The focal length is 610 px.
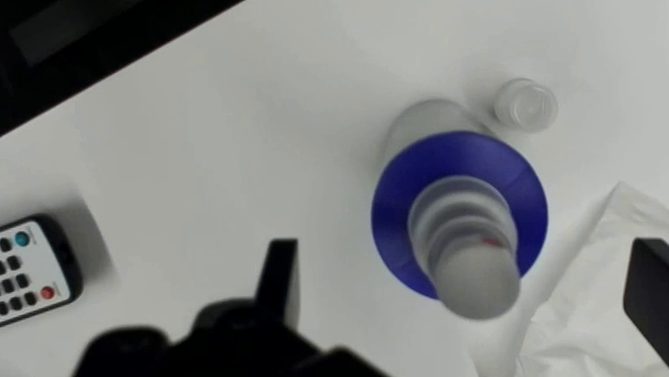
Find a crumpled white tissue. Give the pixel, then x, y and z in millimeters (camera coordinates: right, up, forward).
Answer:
(591, 306), at (133, -61, 313)

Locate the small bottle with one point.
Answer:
(462, 213)

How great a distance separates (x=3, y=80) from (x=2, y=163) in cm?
93.0

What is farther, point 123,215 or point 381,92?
point 123,215

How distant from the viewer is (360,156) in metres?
0.312

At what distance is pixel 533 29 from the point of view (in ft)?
0.951

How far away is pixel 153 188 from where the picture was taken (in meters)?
0.327

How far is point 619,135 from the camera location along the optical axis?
0.297 meters

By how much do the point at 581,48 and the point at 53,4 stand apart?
102.8cm

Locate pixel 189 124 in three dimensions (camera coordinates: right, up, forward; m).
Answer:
(-0.075, 0.033, 0.317)

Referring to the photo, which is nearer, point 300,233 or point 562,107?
point 562,107

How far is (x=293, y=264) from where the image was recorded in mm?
141

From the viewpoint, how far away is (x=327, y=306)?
33.1cm

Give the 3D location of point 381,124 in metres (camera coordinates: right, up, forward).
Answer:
(0.024, 0.032, 0.307)

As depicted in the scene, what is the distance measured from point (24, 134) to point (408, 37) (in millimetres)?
208

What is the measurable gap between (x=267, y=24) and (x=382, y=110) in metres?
0.071

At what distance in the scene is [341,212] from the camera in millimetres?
319

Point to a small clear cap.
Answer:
(526,105)

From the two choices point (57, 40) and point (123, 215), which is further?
point (57, 40)

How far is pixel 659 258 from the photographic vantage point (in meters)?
0.141
